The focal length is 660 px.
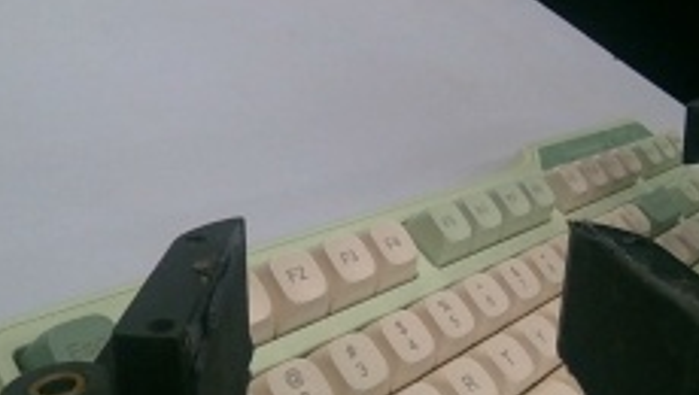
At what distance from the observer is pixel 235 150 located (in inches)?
10.61

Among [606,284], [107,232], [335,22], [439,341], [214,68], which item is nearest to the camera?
[606,284]

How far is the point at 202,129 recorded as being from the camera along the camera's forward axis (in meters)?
0.272

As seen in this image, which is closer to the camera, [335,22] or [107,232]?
[107,232]

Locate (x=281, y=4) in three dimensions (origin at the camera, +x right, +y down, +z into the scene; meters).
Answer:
(-0.041, -0.113, 0.403)

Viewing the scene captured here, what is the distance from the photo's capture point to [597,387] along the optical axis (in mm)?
90

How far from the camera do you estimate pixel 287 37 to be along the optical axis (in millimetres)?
370

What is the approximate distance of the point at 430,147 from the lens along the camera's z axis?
33.3 centimetres

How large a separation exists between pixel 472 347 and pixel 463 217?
54mm

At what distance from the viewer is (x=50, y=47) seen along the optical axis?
10.91 inches

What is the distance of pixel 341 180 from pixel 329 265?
0.109 m

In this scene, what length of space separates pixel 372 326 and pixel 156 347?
0.102 metres

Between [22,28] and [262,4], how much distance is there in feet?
0.485

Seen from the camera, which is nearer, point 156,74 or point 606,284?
point 606,284

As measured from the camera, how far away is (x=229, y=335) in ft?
0.295

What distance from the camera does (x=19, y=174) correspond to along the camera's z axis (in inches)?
8.38

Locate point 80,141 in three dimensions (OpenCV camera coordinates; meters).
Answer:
(-0.096, -0.020, 0.238)

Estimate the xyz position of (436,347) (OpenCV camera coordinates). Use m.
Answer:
(0.023, 0.041, 0.176)

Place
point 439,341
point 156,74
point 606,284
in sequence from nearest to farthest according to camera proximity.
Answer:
point 606,284 < point 439,341 < point 156,74

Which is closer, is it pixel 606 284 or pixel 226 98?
pixel 606 284

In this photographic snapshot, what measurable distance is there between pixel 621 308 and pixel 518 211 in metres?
0.153

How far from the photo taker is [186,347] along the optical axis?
7.2cm

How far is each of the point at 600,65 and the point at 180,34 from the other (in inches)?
14.39
